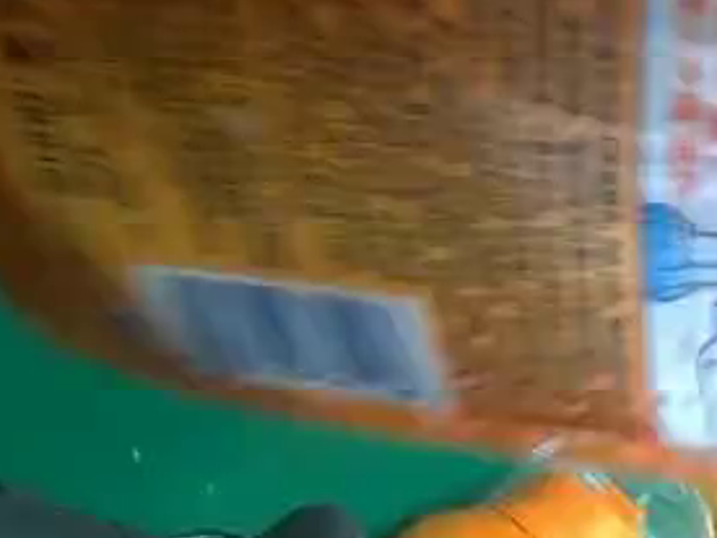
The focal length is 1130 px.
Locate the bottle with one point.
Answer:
(559, 178)

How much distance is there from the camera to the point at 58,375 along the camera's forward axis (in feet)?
0.861

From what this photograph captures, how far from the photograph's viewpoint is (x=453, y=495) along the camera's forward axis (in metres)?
0.356

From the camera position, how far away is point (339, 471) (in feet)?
1.071

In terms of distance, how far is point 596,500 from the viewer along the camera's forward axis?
341 millimetres

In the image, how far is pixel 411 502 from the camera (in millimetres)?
348

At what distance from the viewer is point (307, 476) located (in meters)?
0.320
